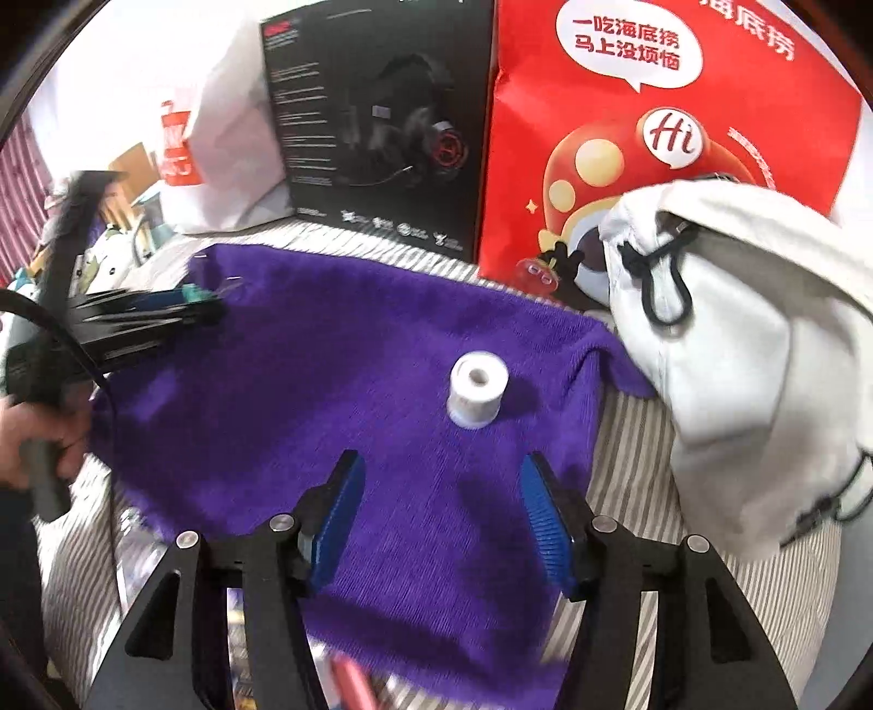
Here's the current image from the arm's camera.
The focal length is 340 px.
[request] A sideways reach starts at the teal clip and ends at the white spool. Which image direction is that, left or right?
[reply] right
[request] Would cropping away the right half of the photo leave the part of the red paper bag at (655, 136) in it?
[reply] no
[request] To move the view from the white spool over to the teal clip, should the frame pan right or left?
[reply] left
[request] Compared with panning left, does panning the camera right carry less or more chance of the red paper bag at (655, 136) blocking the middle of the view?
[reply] more
